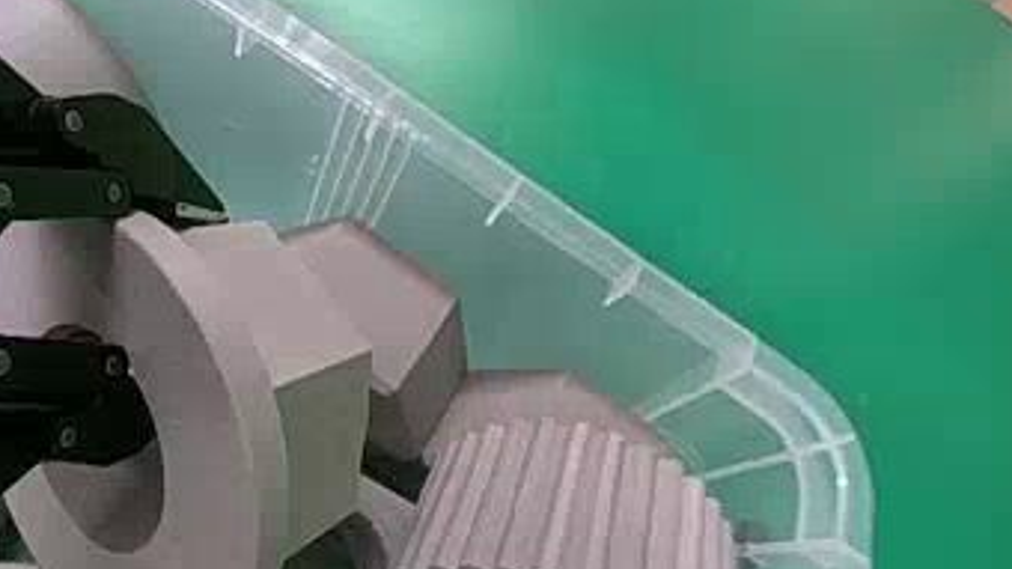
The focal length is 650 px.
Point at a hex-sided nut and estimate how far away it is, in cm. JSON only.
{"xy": [403, 308], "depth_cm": 22.6}
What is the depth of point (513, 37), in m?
0.474
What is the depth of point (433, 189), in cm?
21.6
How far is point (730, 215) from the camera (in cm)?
46.6
